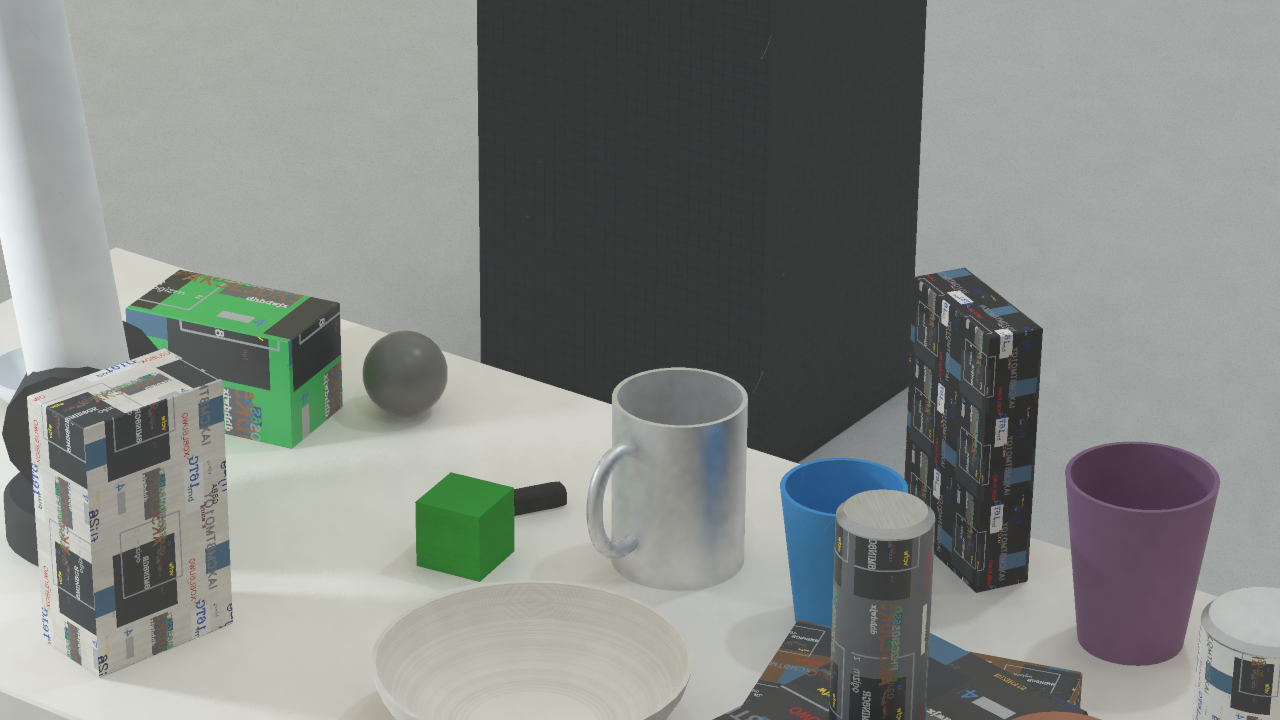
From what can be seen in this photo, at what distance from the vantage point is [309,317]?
245.1 centimetres

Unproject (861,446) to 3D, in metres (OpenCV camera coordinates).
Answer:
(0.248, 0.097, 4.197)

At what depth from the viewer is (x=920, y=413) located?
7.584 ft

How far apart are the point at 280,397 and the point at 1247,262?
2436 millimetres

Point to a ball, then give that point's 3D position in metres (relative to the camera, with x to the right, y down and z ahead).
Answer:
(405, 373), at (-0.154, 0.009, 2.461)

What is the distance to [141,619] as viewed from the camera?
2.192 meters

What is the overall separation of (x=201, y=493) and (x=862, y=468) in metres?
0.393

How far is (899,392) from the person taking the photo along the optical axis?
14.145 ft

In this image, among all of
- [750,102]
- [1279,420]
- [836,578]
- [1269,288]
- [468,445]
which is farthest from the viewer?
[1269,288]

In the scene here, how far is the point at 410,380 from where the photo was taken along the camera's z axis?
2.462m

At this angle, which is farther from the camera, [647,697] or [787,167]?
[787,167]

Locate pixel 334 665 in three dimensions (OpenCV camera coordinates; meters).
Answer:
(-0.179, 0.179, 2.201)

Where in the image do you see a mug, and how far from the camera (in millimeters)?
(674, 480), 2252 millimeters

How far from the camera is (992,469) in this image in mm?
2251

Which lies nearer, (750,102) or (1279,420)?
(750,102)

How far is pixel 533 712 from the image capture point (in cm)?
214.7

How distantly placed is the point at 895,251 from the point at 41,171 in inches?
83.02

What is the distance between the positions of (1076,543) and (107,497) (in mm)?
562

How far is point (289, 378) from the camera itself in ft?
7.966
